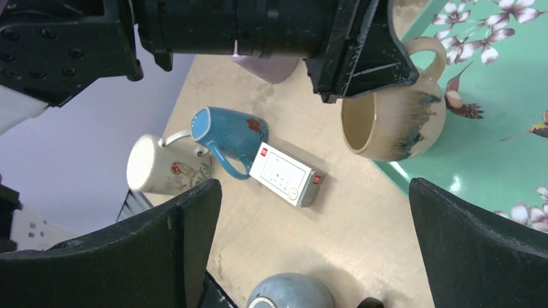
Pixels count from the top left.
1. Moving straight at a fixed speed, which of the blue mug at (230, 131) or the handle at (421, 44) would take the camera more seconds to touch?
the blue mug
2. Suppose the photo is turned upside down. Does the cream glazed mug at (393, 118) end up nearer the bottom than the handle?
no
3. To centre the handle, which direction would be productive to pan, right or left?
right
4. If a zoomed-in crop is centered on the cream glazed mug at (393, 118) and I want it on the blue mug at (230, 131) instead, which way do I slide the crop, right or left?
left
5. Going to the cream glazed mug at (393, 118) and then back again, does the gripper move leftward first, in the camera's view?
no
6. Is this statement true or false: the handle is not to the right of the blue mug at (230, 131)?
false
